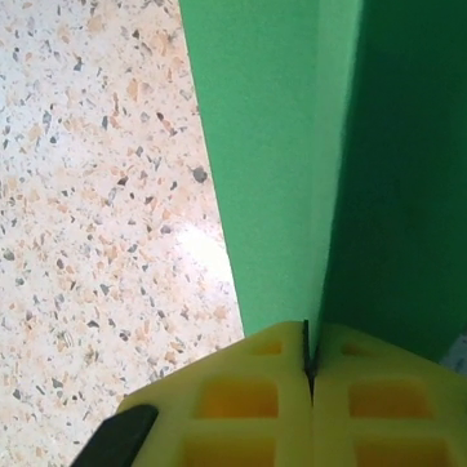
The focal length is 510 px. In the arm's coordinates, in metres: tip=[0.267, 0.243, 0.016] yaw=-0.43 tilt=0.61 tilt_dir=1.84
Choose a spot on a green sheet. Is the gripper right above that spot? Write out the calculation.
Green sheet: pixel (421, 38)
Spot straight below the gripper: (330, 336)
Gap right in the image ~ 0.019 m
Gap up in the image ~ 0.057 m
Image right, in the arm's axes = (cos(yaw), sin(yaw)) = (cos(-0.43), sin(-0.43)) = (0.909, -0.417)
Image up, in the arm's axes = (-sin(yaw), cos(yaw)) = (0.417, 0.909)
Move = gap right * image right + gap up * image up = 0.019 * (0.909, -0.417) + 0.057 * (0.417, 0.909) = (0.041, 0.044) m
Target = tip + move = (0.267, 0.243) + (0.041, 0.044) = (0.308, 0.287) m
Length of the move = sqrt(0.041**2 + 0.044**2) = 0.060 m
Lined up (within 0.02 m)? 0.060 >= 0.02, so no
